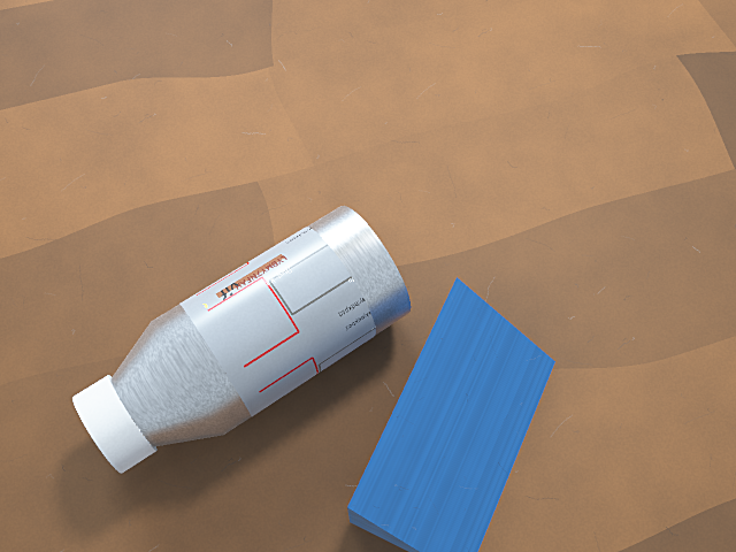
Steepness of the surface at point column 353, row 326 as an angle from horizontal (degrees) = 62 degrees
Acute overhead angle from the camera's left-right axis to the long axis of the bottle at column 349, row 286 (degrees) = 35 degrees
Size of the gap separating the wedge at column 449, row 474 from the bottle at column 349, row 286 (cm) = 1.1 centimetres
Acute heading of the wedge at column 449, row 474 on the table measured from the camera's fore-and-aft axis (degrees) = 26 degrees
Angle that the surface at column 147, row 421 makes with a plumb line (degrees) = 45 degrees
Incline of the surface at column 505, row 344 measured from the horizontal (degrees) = 39 degrees
